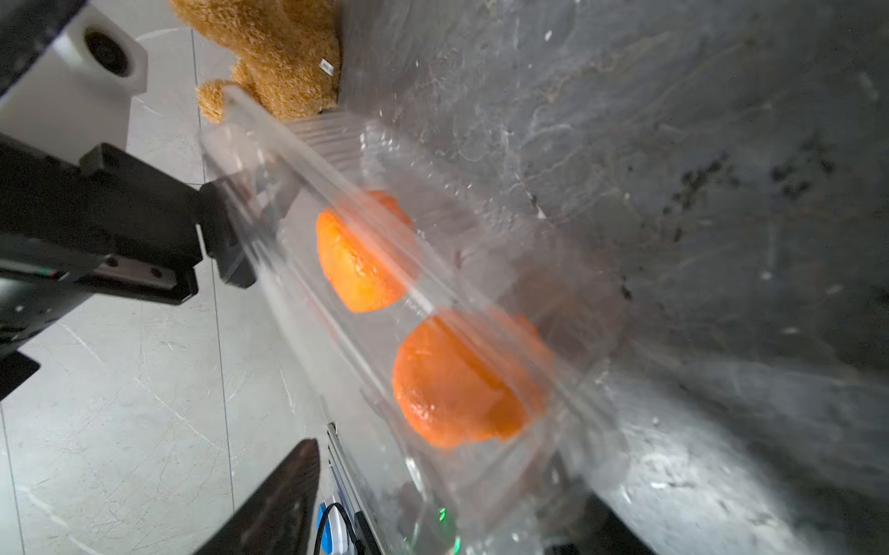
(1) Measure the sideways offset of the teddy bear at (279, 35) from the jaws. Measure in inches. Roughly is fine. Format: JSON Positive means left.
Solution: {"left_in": 6}
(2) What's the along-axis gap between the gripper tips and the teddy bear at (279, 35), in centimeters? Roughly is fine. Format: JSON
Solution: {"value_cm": 32}
